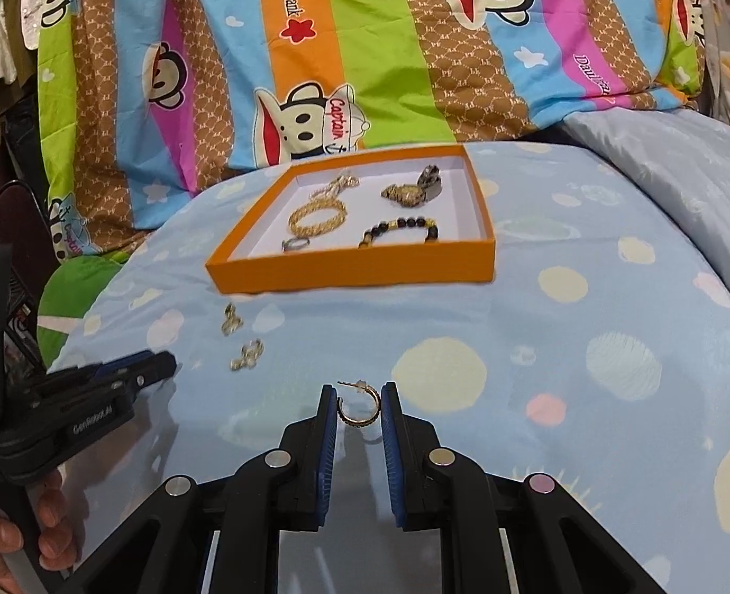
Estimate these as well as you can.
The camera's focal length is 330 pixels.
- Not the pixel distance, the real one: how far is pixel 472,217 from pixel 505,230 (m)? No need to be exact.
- Best guess: 0.03 metres.
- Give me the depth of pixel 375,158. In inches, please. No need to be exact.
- That's 14 inches.
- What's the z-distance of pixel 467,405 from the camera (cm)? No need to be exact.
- 14 centimetres, roughly.
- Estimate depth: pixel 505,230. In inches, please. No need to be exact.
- The depth is 9 inches.
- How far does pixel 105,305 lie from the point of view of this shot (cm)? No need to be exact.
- Roughly 31 centimetres.
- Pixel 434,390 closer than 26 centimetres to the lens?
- yes
